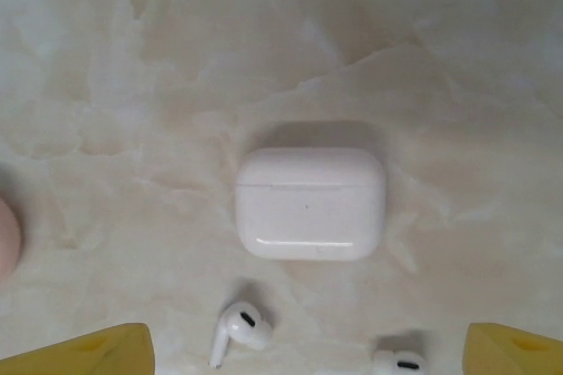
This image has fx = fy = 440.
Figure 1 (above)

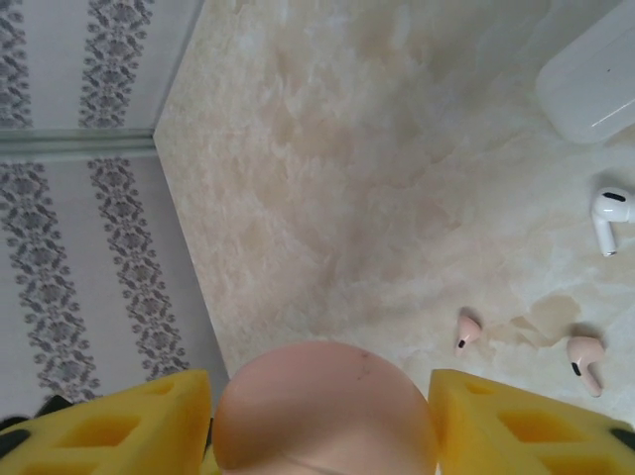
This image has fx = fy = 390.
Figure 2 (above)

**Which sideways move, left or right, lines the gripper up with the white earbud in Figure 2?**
right

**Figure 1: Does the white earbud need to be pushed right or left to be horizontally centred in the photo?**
left

